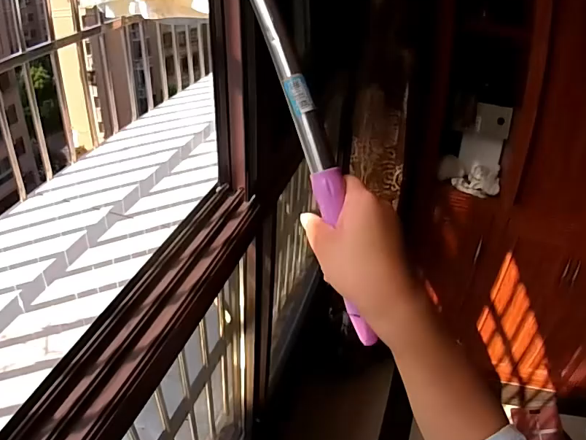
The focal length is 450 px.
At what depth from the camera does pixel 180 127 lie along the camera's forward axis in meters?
1.327

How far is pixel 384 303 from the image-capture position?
11.80 inches

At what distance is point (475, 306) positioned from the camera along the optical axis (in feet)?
5.289

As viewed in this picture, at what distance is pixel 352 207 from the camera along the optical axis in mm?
324

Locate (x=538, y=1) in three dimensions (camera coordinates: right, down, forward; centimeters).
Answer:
(72.1, -59.5, 100.6)

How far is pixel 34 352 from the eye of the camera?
0.589 meters

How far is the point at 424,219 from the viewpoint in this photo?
1.447m

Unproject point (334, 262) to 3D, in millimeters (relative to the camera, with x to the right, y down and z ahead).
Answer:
(30, 30, 311)

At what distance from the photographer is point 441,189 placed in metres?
1.426

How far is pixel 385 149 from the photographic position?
123.6cm

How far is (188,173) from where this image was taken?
1.090 metres

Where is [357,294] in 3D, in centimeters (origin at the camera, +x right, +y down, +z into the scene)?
(4.5, 5.1, 30.3)
